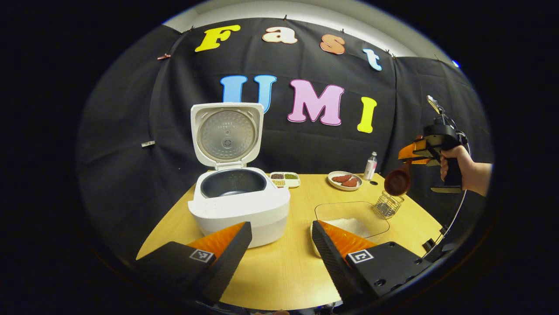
Input: does the spot at (321, 115) sit further than 1200 millimetres away from the lens
Return a boolean.
Output: False
Input: How far away does the spot at (300, 197) sit from the point where this was shot, in millimetres? Number only.
Output: 589
Input: Relative to the camera, is the spot at (338, 86) nearer than the spot at (241, 213)? Return a boolean.
Output: False
Input: Which is at less depth: the spot at (259, 93) or the spot at (263, 159)?
Output: spot at (259, 93)
Input: What's the depth to the spot at (296, 110), in millimetres? Number only.
Output: 764
Input: What distance is there between the spot at (241, 213) and the spot at (338, 86), in millimetres? Number only.
Output: 917
